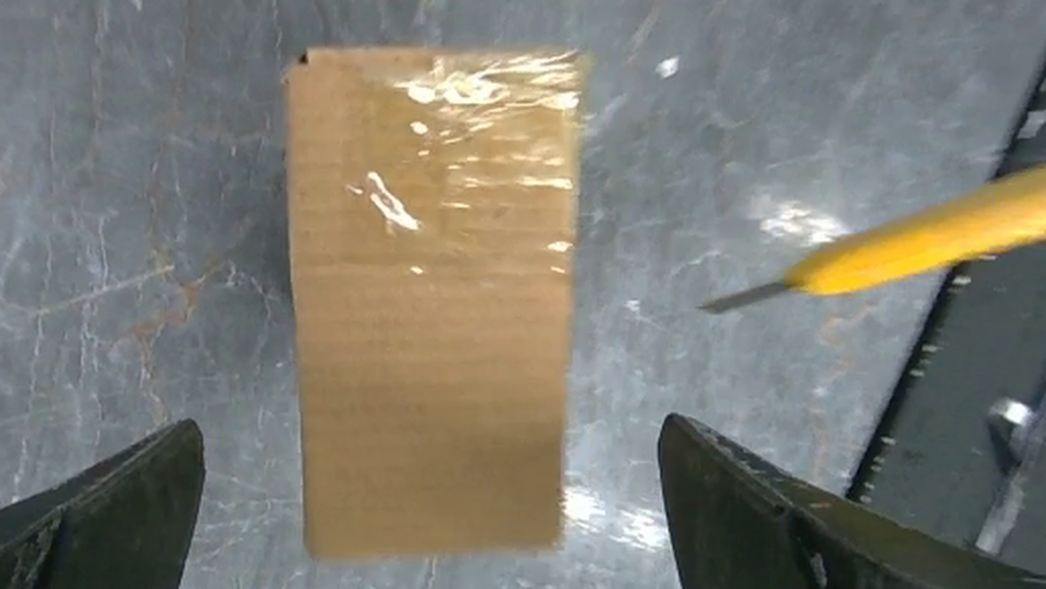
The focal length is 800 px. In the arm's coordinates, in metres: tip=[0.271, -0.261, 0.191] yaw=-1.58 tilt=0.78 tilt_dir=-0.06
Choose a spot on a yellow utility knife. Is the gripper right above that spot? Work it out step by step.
Yellow utility knife: at (1024, 208)
Where the gripper would land: (429, 433)
Error right in the picture ≈ 0.098 m
Error up in the picture ≈ 0.040 m
Picture right, in the arm's axes = (cos(yaw), sin(yaw)) = (cos(-1.58), sin(-1.58)) = (-0.009, -1.000)
Picture up, in the arm's axes = (-sin(yaw), cos(yaw)) = (1.000, -0.009)
Move = error right × picture right + error up × picture up = 0.098 × (-0.009, -1.000) + 0.040 × (1.000, -0.009) = (0.039, -0.098) m
Target = tip + move = (0.271, -0.261) + (0.039, -0.098) = (0.310, -0.359) m
Length of the move = √(0.039² + (-0.098)²) = 0.105 m
Lined up (within 0.02 m)? 0.105 ≥ 0.02, so no
